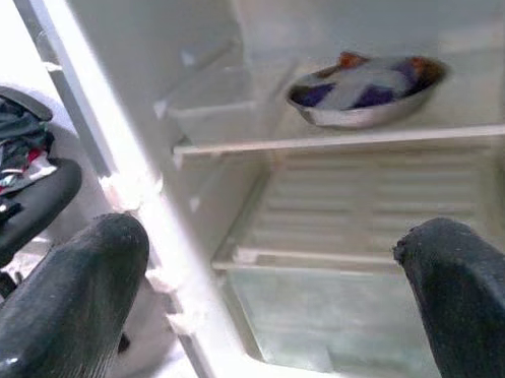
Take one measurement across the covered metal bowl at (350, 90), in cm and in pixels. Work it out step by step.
Actual span ≈ 15.0 cm
Endpoints: (289, 87), (430, 95)
Apparent span = √((430 − 289)² + (95 − 87)²) = 141 px
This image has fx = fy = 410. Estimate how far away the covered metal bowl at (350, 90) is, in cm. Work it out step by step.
Distance from the camera = focal length × actual span ÷ apparent span = 410 × 15.0 ÷ 141 = 43.6 cm
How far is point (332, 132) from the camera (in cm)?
40.8
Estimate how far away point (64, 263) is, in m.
0.07
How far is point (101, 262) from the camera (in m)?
0.08
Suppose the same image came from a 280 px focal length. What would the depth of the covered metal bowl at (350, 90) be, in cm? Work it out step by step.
Distance from the camera = focal length × actual span ÷ apparent span = 280 × 15.0 ÷ 141 = 29.8 cm
